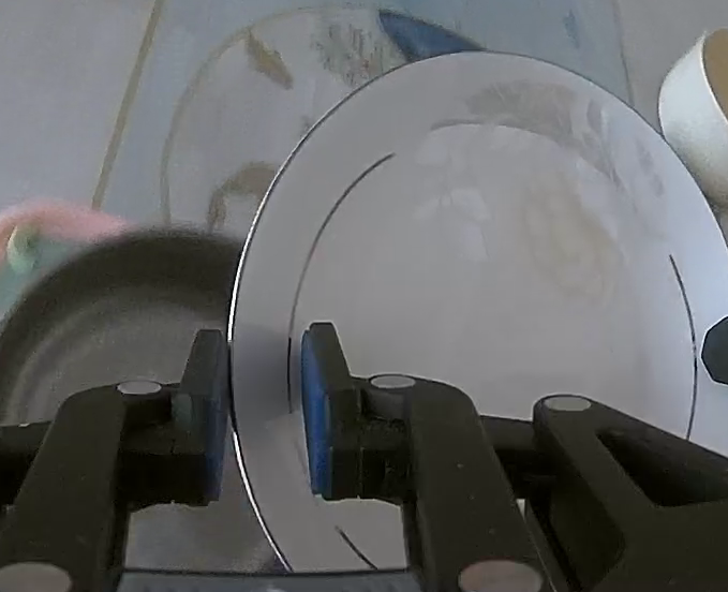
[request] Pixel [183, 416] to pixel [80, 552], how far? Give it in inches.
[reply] Just about 1.5 in.
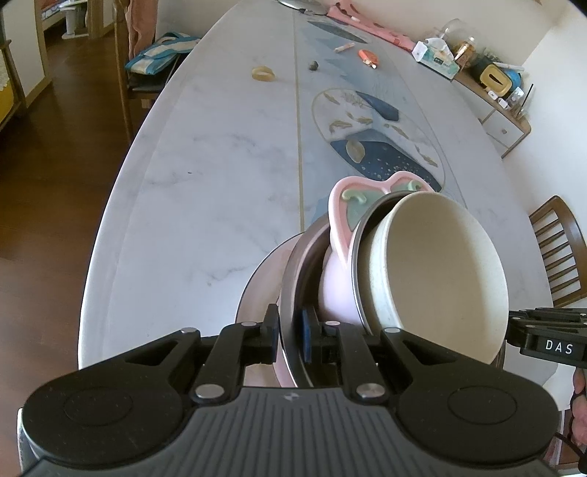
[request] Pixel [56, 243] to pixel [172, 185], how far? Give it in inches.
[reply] Just about 39.4 in.
